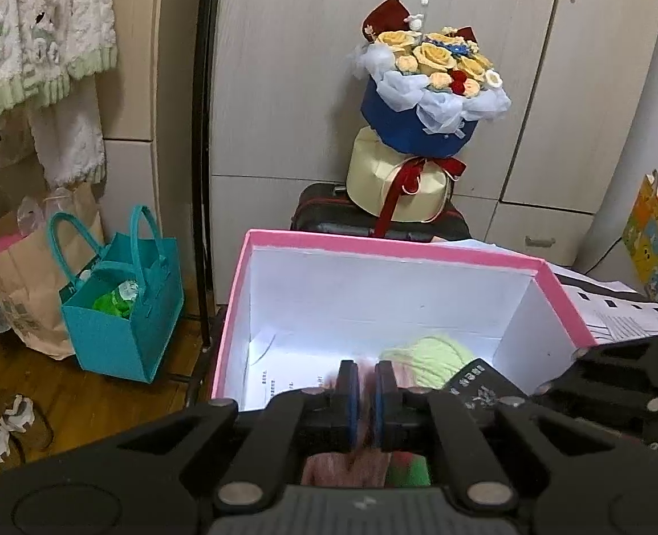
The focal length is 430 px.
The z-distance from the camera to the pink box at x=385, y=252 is 269 mm.
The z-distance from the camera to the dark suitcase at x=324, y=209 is 823 mm.
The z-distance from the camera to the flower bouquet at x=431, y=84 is 576 mm.
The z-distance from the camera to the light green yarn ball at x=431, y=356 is 242 mm.
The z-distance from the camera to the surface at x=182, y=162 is 1127 mm.
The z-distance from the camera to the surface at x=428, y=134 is 636 mm.
